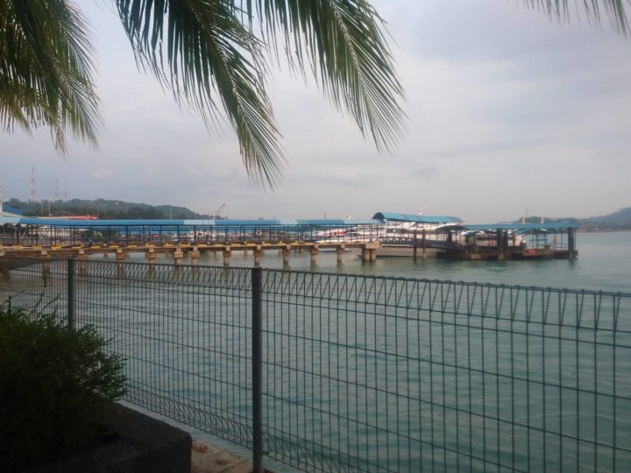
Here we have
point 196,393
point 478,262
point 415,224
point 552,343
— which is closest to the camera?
point 196,393

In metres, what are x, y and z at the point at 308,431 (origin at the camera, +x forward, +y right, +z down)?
(6.04, -0.06, 2.00)

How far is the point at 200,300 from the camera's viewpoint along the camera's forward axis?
189 inches

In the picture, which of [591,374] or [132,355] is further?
[591,374]

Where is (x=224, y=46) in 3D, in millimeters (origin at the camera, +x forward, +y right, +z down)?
(4312, -658, -1379)

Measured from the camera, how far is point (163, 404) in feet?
16.0

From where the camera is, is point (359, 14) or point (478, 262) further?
point (478, 262)

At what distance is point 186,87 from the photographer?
14.0ft

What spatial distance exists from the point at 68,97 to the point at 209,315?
353cm

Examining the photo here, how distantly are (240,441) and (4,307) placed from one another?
286 centimetres

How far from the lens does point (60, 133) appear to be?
7.61 m

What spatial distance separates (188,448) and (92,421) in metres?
0.60

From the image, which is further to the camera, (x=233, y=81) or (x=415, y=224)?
(x=415, y=224)

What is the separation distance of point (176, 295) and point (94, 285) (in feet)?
3.42

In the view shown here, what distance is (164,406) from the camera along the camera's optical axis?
4.87 m

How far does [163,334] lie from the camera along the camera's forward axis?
477 cm

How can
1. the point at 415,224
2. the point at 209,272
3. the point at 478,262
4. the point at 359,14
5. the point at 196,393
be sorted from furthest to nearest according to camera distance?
the point at 415,224
the point at 478,262
the point at 196,393
the point at 209,272
the point at 359,14

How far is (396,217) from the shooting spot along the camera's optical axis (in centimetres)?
6954

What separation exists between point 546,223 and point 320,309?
7176 cm

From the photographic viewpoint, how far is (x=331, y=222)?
6835 cm

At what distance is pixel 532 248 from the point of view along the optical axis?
69.0 metres

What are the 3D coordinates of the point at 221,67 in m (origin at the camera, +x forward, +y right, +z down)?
(4.25, -0.67, -1.21)

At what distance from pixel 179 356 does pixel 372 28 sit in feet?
9.90
